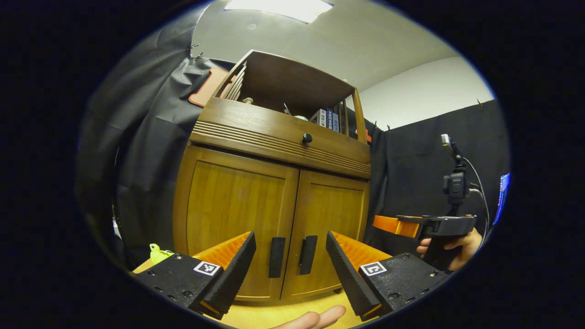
The depth at the round knob at (307, 138) is 14 inches.
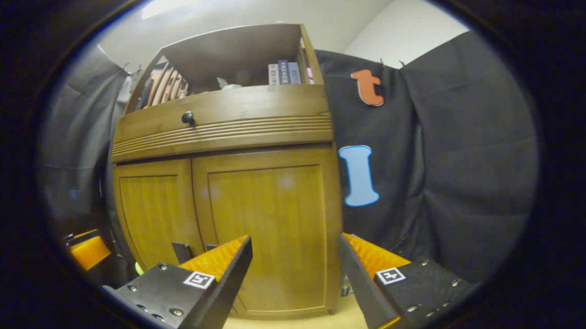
The depth at the handles at (182, 251) is 9 inches.
